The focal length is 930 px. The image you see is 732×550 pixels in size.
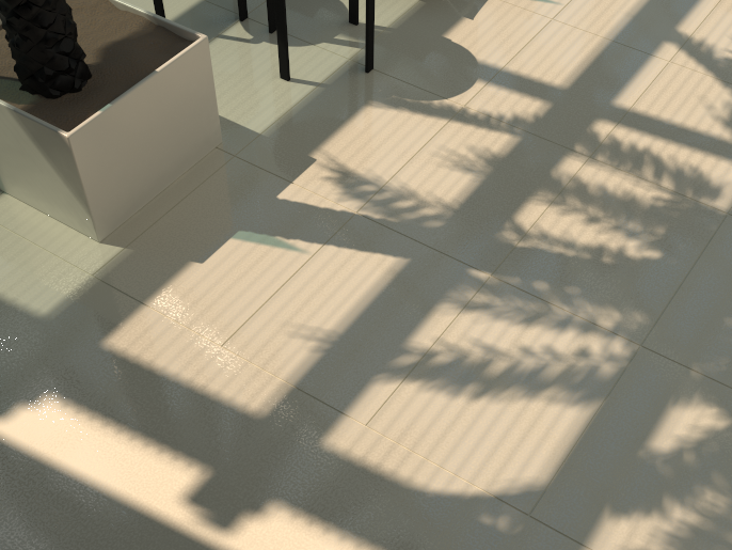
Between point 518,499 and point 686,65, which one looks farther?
point 686,65

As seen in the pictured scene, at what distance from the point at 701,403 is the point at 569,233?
1.21m

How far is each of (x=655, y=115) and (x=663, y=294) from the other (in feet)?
4.81

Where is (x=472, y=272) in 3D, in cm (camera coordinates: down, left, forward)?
(-1, -54, 477)

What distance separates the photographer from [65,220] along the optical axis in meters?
4.95

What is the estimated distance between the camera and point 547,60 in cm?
610

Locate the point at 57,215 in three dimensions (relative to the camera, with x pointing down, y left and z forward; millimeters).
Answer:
(-297, 1598, 4964)

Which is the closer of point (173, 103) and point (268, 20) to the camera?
point (173, 103)

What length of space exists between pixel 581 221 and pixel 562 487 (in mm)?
1695

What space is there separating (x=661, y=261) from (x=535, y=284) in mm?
690

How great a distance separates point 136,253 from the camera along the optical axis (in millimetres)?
4837

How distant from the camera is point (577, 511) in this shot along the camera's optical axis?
3.78 metres

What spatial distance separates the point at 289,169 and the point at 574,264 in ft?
5.41

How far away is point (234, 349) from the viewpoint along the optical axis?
14.4 feet

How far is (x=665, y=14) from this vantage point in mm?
6483

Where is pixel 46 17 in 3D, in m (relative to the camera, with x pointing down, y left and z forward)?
(-1.13, 1.43, 4.45)

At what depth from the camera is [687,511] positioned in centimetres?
378

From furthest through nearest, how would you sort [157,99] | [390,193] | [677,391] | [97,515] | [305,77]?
[305,77] > [390,193] > [157,99] > [677,391] > [97,515]

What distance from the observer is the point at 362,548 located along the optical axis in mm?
3643

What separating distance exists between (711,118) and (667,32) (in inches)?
35.2

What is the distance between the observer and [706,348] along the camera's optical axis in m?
4.43

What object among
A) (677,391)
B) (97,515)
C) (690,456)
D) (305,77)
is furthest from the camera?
(305,77)

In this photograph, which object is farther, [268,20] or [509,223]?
[268,20]
